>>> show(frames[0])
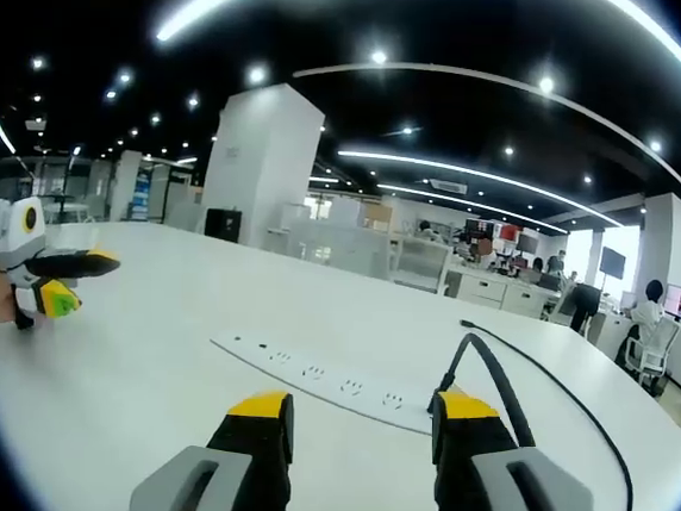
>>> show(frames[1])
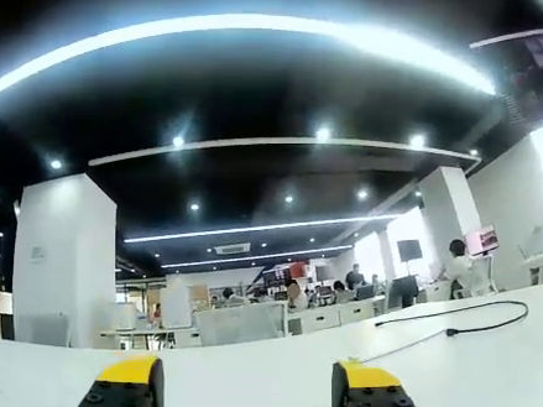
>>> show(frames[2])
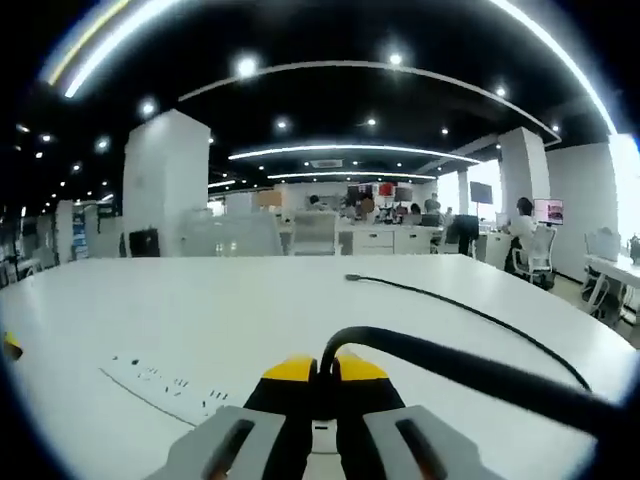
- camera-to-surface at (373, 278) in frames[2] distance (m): 0.42
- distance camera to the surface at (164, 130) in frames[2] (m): 1.82
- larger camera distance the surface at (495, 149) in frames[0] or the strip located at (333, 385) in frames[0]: surface at (495, 149) in frames[0]
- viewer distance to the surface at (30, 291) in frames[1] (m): 1.77
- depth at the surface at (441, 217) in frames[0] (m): 5.28
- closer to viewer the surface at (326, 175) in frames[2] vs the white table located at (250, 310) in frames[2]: white table located at (250, 310) in frames[2]
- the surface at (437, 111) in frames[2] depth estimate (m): 2.79
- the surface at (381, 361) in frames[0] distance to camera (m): 0.28
